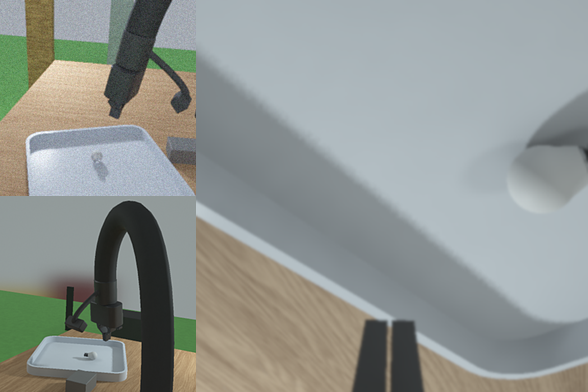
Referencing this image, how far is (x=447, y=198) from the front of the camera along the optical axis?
0.214 m

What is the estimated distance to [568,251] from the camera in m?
0.244

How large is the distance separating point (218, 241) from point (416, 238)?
94 mm

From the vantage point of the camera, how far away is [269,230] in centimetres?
20.1

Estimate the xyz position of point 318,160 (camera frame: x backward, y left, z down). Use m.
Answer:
(-0.195, 0.029, -0.014)

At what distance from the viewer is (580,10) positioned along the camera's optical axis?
0.505 feet

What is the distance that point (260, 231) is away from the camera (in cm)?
19.7

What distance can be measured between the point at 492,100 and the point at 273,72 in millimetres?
76

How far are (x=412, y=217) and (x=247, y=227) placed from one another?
0.071m

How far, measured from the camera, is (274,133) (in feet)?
0.607

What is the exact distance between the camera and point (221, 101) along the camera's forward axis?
0.571 feet

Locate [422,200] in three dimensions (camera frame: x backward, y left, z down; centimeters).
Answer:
(-21.5, -1.3, 0.2)

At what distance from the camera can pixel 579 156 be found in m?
0.178

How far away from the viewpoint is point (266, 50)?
0.160 metres

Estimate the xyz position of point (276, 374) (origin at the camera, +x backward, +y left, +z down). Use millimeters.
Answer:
(-345, 80, 125)
